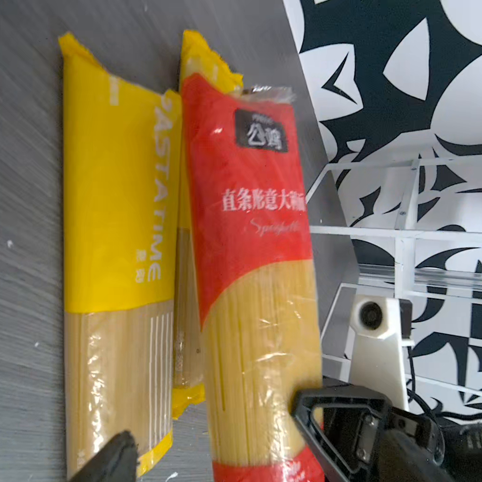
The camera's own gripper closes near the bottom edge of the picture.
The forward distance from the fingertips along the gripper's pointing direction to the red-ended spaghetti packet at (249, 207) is 11.5 centimetres.
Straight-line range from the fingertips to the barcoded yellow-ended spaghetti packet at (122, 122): 19.6 centimetres.
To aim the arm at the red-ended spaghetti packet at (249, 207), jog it 0.2 centimetres to the left and 3.7 centimetres up.
